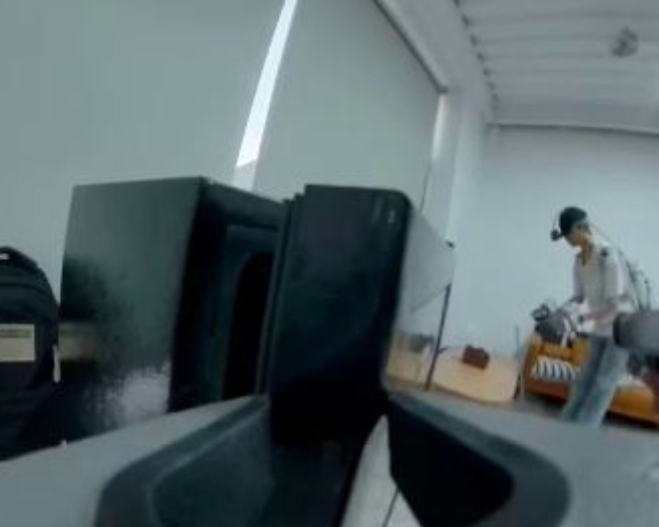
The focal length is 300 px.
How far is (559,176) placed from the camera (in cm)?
260.9

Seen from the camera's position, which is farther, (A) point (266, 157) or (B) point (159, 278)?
(A) point (266, 157)

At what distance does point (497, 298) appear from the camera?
113.71 inches

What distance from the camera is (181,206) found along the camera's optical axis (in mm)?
134

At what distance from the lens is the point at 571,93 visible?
2.23 metres

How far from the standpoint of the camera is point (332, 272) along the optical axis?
93mm

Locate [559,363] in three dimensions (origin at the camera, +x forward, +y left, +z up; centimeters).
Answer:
(218.9, -195.7, -86.1)

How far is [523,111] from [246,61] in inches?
120.37

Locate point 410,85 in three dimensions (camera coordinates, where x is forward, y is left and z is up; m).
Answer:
(1.934, -0.591, 1.267)

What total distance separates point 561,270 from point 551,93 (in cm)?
174.9

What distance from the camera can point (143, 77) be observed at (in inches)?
28.23

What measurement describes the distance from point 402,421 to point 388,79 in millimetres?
2051

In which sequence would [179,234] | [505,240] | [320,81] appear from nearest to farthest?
[179,234]
[320,81]
[505,240]

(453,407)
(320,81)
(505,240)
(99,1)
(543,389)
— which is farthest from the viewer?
(505,240)

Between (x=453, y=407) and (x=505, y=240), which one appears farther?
(x=505, y=240)

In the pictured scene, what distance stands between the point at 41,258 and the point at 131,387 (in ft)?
2.59

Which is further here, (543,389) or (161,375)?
(543,389)

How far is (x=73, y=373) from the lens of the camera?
0.27m

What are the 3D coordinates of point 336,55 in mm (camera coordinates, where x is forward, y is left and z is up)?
(1313, -41, 1030)

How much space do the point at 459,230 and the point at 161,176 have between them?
96.09 inches

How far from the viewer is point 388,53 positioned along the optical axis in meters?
1.65

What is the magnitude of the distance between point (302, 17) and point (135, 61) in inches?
31.25

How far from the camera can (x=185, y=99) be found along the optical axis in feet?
2.75
